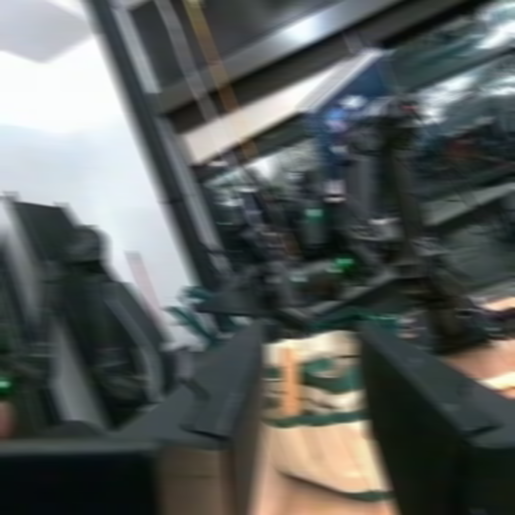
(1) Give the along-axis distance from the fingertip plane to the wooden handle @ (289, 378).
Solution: Approximately 11.9 inches.
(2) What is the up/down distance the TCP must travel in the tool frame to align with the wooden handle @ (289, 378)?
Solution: A correction of 8.8 inches down.
